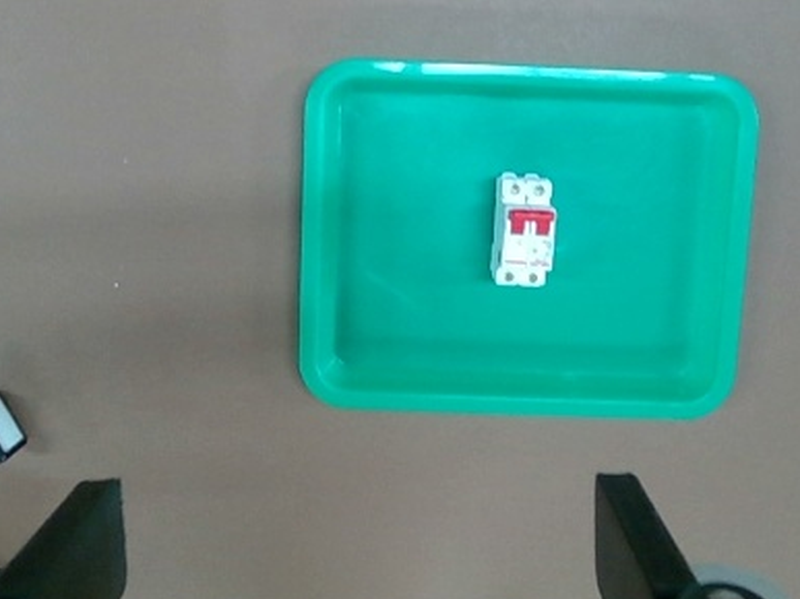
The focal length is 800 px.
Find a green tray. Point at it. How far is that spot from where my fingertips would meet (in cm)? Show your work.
Where the fingertips would meet: pixel (359, 490), depth: about 16.4 cm
Green tray: pixel (648, 153), depth: about 61.3 cm
Ahead = object depth - fingertip depth = 61.3 - 16.4 = 44.9 cm
Right of the fingertips: about 19.2 cm
Down from the fingertips: about -9.5 cm
Distance = sqrt(ahead^2 + right^2 + down^2) = sqrt(44.9^2 + 19.2^2 + (-9.5)^2) = 49.7 cm
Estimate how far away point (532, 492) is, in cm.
64.9
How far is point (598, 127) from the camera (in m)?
0.611
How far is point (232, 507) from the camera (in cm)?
65.0
